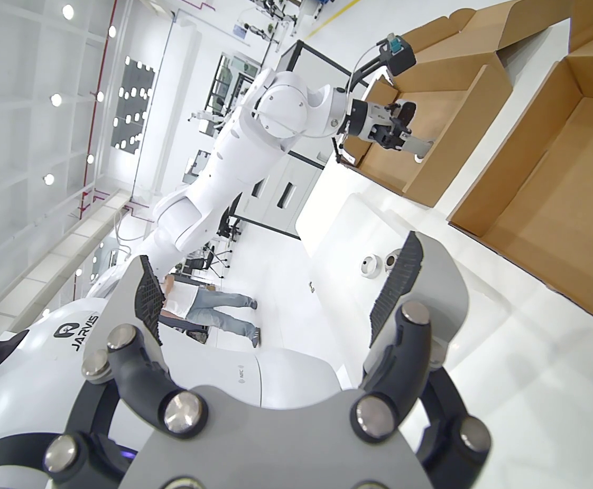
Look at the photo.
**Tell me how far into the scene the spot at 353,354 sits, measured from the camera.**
0.39 m

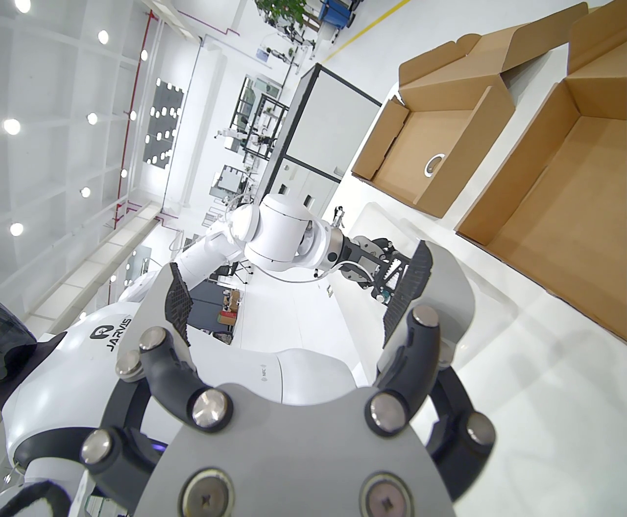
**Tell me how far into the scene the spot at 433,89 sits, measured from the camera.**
0.47 m

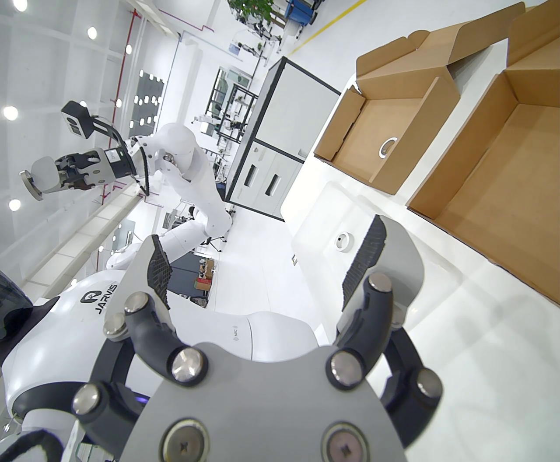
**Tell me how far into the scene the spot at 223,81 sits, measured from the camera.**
5.24 m

